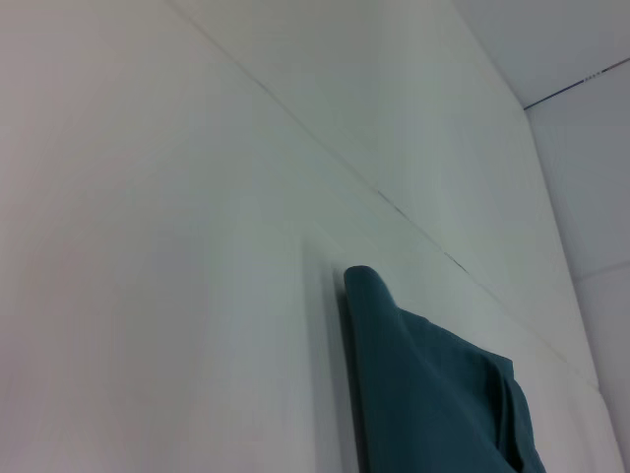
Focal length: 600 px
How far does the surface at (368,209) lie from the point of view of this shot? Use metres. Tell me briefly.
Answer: Along the camera's viewing axis, the surface at (368,209) is 0.466 m out.
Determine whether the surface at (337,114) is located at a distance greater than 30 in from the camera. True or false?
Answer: false
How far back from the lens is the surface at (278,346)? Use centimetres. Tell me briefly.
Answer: From where the picture was taken, the surface at (278,346) is about 31.8 cm away.
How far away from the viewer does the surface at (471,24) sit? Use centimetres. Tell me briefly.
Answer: The surface at (471,24) lies at roughly 103.3 cm from the camera.
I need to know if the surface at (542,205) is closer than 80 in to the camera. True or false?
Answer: true
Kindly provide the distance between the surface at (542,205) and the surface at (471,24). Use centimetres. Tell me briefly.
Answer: The distance separating the surface at (542,205) and the surface at (471,24) is roughly 33.2 cm.
